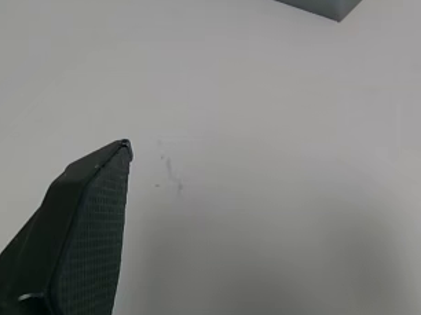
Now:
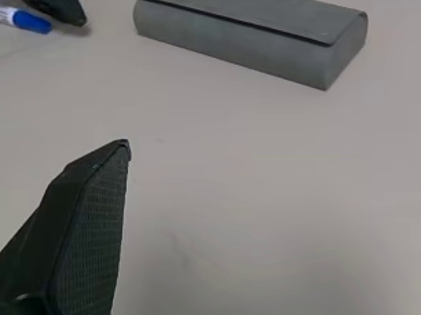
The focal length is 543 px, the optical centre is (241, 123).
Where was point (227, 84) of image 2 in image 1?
[237, 11]
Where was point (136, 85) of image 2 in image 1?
[143, 10]
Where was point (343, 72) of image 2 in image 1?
[360, 3]
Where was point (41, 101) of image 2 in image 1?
[45, 22]
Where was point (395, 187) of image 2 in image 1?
[405, 123]
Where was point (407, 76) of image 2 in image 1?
out of view
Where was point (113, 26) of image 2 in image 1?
out of view
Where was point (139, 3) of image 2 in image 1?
out of view
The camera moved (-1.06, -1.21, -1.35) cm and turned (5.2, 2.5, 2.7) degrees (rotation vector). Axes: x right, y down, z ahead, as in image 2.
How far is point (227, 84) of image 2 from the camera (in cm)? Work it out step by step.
In image 1: (237, 11)
Lens distortion: small
Corrected for the turn = (237, 11) rotated by (-5.2, -2.5, -2.7) degrees = (209, 62)
Parallax in y = 62 − 84 = -22 px
Pixels from centre = 62 − 123 = -61 px
Depth = (focal length × move down − pixels from centre × move ahead) ÷ parallax = (543 × (-1.21) − (-61) × (-1.35)) ÷ (-22) = (-657.03 − 82.35) ÷ (-22) = -739.38 ÷ (-22) = 33.6 cm
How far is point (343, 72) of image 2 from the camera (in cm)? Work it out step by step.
In image 1: (360, 3)
Lens distortion: small
Corrected for the turn = (360, 3) rotated by (-5.2, -2.5, -2.7) degrees = (329, 50)
Parallax in y = 50 − 72 = -22 px
Pixels from centre = 50 − 123 = -73 px
Depth = (focal length × move down − pixels from centre × move ahead) ÷ parallax = (543 × (-1.21) − (-73) × (-1.35)) ÷ (-22) = (-657.03 − 98.55) ÷ (-22) = -755.58 ÷ (-22) = 34.3 cm
